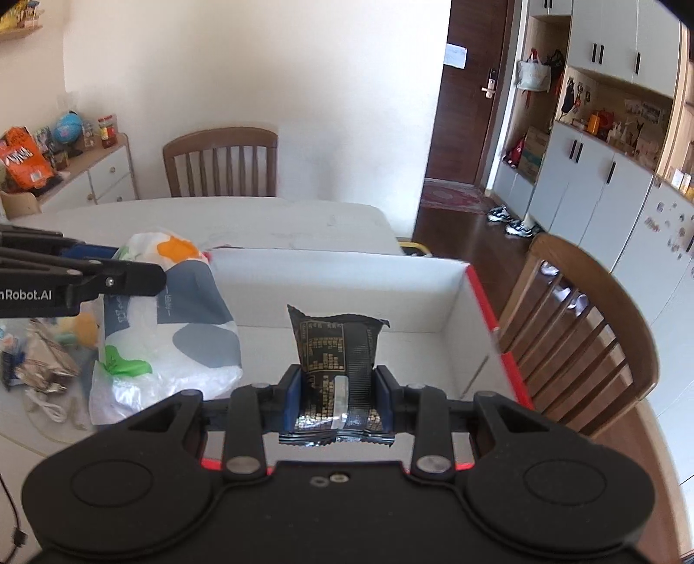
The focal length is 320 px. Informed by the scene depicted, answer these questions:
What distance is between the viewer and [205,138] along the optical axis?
40.49 inches

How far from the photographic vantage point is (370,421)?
128 mm

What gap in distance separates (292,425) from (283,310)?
262 mm

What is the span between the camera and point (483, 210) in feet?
8.195

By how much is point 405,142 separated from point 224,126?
0.718 meters

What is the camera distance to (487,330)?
0.871ft

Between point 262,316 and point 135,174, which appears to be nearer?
point 262,316

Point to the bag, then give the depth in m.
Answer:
(168, 329), 0.150 m

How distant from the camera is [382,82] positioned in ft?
3.288

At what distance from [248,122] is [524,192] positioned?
2162 mm

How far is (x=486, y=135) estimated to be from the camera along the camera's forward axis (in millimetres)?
2548

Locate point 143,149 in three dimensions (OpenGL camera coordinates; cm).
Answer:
(-83.4, 62.7, -109.1)

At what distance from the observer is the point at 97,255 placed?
0.530 ft

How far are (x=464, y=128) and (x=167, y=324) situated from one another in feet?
10.150

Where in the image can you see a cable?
(55, 413)

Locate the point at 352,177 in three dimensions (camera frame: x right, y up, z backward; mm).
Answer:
(53, 484, -1262)

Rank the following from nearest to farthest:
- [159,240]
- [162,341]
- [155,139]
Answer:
[162,341]
[159,240]
[155,139]

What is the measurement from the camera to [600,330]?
20.01 inches

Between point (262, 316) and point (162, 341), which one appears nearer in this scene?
point (162, 341)

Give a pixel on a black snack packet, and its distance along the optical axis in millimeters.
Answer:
[338, 347], 140 millimeters
